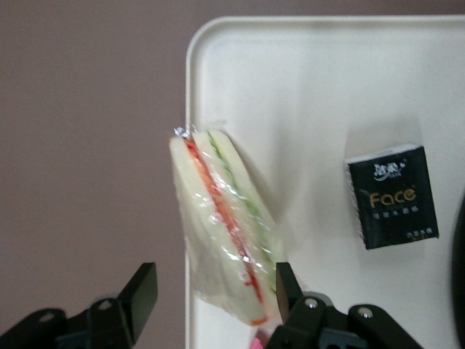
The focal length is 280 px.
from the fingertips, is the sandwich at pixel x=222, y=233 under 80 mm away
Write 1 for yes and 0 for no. 1
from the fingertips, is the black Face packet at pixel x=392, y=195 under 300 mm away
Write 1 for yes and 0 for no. 1
